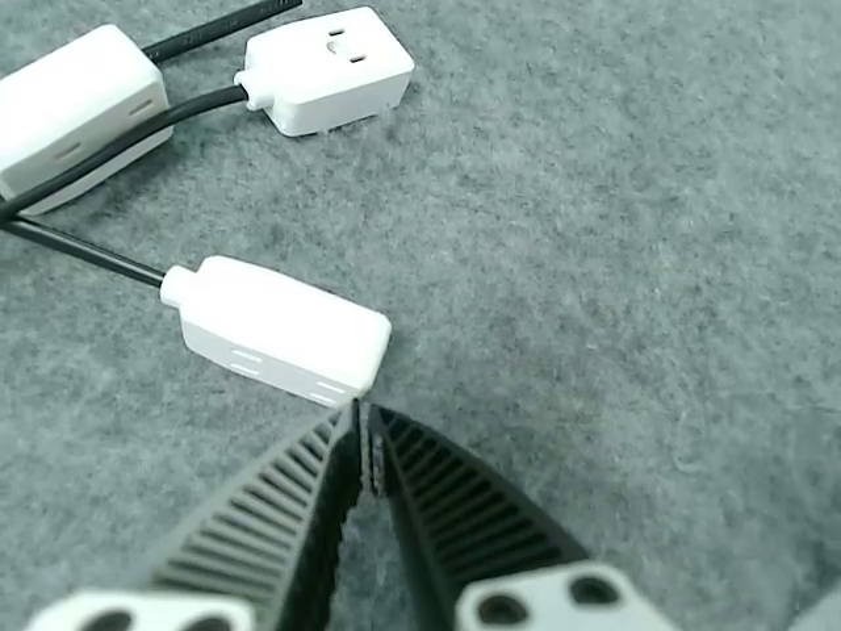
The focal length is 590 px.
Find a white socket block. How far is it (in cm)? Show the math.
Position in the image: (283, 327)
Opposite edges: (162, 287), (378, 368)
Apparent size = sqrt((378 - 162)^2 + (368 - 287)^2) = 231 px
Physical size ≈ 5.8 cm
Distance from the camera = focal length * physical size / apparent size = 590 * 5.8 / 231 = 14.8 cm
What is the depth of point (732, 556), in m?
0.195
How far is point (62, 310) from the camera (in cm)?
15.7
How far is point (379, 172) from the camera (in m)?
0.203
